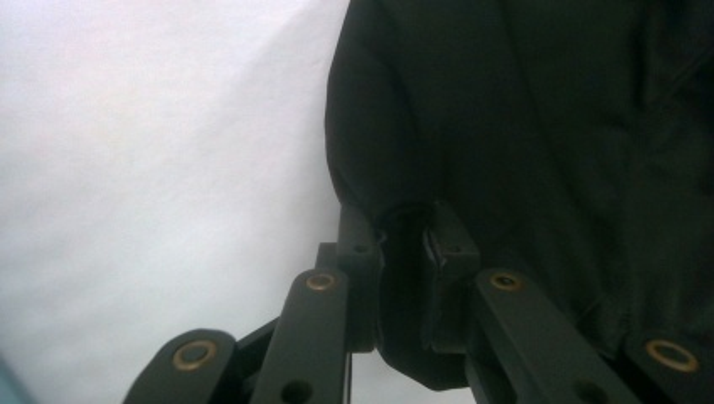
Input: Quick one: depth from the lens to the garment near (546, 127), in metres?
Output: 0.164 m.
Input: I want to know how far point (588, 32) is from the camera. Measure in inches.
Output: 6.7 in.
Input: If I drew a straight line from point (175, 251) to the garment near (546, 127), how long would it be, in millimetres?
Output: 164 mm.
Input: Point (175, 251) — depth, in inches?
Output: 5.3 in.
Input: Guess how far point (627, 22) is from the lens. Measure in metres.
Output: 0.174 m.
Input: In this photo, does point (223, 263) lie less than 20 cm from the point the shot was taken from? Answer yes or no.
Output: Yes.
